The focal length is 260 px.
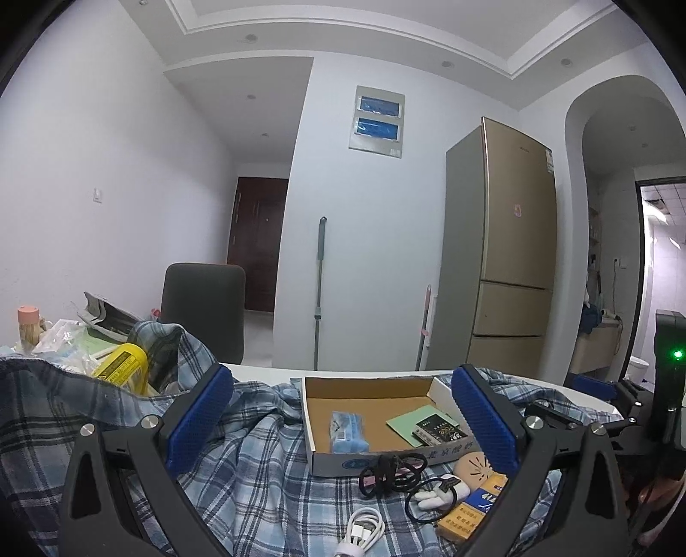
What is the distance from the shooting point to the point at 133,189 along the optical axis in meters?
1.428

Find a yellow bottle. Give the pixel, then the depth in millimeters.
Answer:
(122, 364), 186 millimeters

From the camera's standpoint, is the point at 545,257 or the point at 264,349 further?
the point at 264,349

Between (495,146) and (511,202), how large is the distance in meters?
0.289

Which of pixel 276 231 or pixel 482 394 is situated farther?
pixel 276 231

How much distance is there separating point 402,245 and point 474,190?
0.539 metres

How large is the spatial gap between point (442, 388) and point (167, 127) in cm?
263.0

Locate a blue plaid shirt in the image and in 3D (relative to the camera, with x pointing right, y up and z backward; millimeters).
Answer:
(257, 471), at (-89, -193, -219)

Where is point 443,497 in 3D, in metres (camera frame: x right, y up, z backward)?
(0.097, -0.200, -0.180)

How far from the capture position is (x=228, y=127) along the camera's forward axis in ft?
8.430

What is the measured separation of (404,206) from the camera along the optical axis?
4.879 ft

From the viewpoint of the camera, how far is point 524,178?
3.299 ft

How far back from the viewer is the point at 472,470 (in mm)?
222

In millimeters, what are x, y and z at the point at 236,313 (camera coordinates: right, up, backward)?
(-457, -105, -1063)

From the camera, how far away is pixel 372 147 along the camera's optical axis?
1428 mm

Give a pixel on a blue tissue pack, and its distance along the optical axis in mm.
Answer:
(348,431), 282 mm

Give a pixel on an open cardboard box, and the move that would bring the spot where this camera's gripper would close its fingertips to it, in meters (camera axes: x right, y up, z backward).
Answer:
(373, 454), offset (0.032, -0.137, -0.103)

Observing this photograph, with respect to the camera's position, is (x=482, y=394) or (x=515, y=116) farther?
(x=515, y=116)

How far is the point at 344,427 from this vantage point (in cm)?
29.4

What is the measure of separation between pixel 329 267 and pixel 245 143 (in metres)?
2.821

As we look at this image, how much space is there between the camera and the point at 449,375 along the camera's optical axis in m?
0.561

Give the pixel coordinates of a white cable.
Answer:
[365,529]
